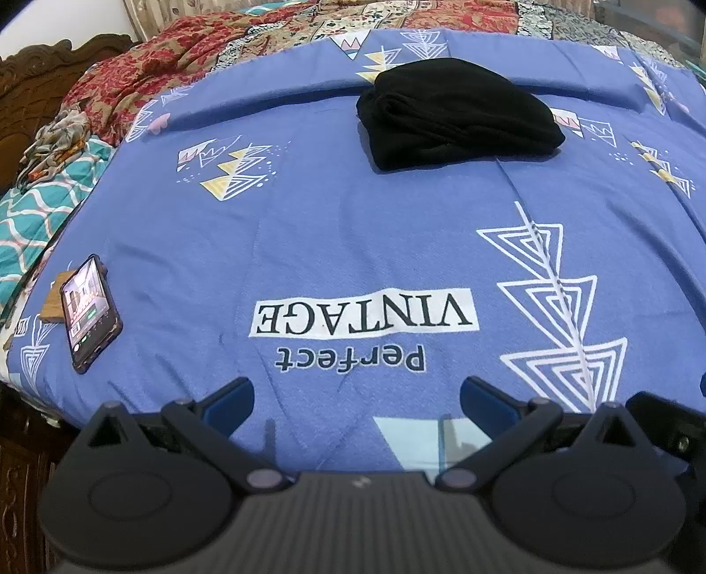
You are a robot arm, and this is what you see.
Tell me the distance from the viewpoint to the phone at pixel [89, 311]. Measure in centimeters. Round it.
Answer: Approx. 26 cm.
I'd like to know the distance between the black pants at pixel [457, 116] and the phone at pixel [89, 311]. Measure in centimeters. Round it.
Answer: Approx. 44 cm.
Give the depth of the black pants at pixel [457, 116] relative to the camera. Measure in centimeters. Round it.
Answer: Approx. 29 cm.
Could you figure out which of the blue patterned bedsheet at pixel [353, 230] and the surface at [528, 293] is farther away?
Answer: The blue patterned bedsheet at pixel [353, 230].
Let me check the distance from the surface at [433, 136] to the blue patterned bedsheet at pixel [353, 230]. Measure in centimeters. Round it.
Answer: Approx. 13 cm.
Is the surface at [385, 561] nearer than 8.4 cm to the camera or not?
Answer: Yes.
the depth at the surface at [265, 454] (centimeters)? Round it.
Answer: Approx. 18 cm.
